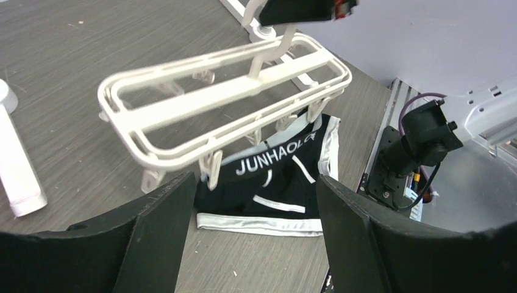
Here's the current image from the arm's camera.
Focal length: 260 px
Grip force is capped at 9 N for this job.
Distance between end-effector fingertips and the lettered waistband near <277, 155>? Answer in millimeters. roughly 255 mm
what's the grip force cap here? The grip force cap is 9 N.
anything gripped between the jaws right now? No, nothing gripped
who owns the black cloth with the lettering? Can't tell from the photo
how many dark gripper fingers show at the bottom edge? Two
